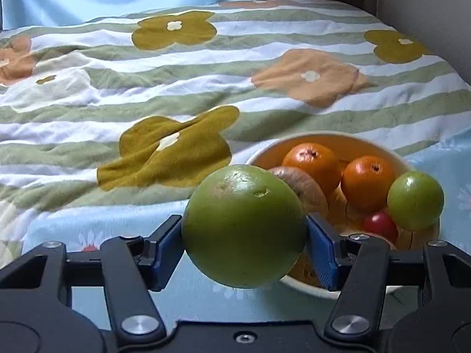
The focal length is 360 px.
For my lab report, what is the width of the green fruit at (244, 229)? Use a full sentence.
Width-wise, the green fruit at (244, 229) comes in at 47 mm.
